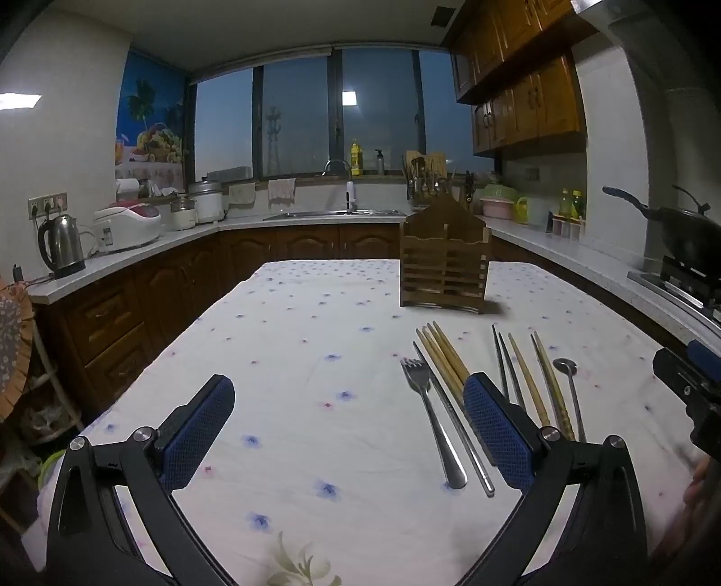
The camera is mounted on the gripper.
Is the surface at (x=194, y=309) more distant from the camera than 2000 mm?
No
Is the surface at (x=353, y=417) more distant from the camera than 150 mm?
Yes
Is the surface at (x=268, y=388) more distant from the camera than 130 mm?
Yes
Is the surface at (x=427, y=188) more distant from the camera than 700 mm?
Yes
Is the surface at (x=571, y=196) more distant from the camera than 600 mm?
Yes
